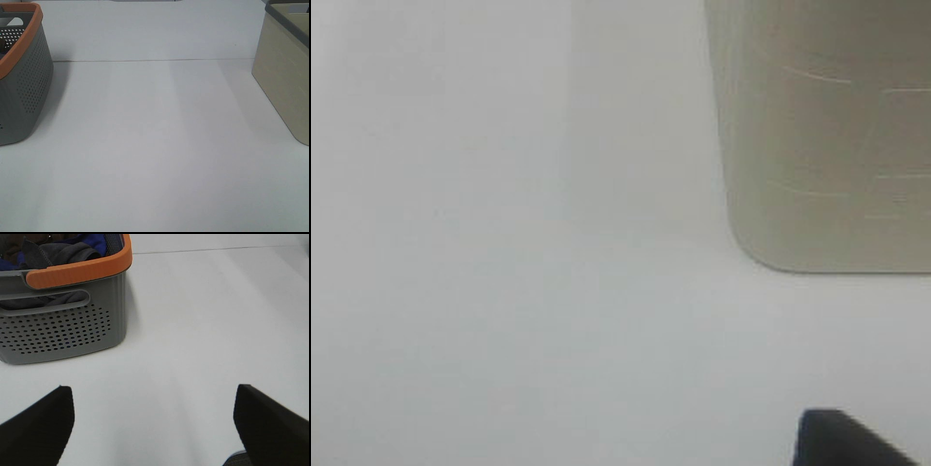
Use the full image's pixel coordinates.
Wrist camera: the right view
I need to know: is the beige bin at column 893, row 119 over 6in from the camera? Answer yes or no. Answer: Yes.
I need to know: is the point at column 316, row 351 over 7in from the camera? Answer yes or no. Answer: Yes.
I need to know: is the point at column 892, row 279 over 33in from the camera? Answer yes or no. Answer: No.
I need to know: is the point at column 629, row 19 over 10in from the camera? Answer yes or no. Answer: Yes.
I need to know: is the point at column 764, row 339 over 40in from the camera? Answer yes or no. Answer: No.
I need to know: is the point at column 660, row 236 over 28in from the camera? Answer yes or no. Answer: No.
